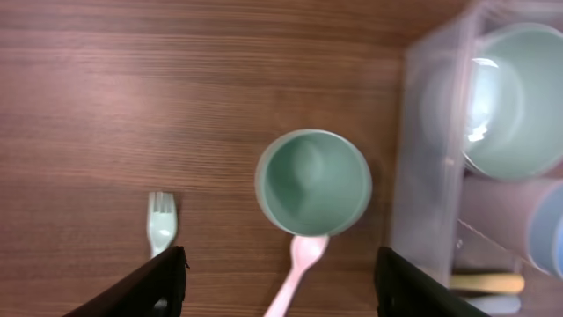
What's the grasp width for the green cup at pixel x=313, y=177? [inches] 3.1 inches
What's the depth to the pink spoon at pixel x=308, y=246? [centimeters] 28.7 centimeters
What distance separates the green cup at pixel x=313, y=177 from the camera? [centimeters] 27.3 centimeters
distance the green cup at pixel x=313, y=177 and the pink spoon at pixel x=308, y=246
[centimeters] 7.1 centimeters
